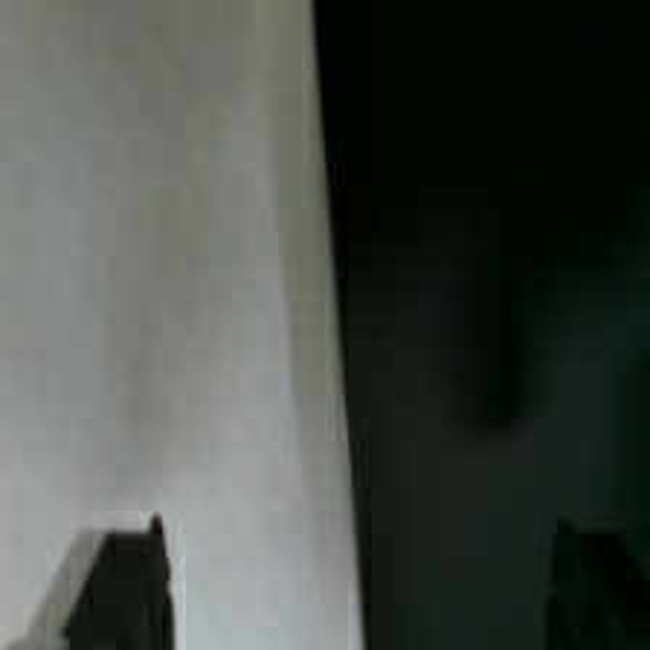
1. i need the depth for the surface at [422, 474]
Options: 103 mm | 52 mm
103 mm
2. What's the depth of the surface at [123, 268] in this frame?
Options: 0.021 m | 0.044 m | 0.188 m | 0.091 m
0.091 m
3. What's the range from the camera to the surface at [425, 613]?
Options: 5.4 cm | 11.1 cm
11.1 cm
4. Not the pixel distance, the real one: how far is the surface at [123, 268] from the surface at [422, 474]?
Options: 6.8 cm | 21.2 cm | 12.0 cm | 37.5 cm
6.8 cm
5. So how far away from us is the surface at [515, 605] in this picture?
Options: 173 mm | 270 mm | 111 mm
111 mm
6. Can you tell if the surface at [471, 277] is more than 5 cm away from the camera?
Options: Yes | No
Yes
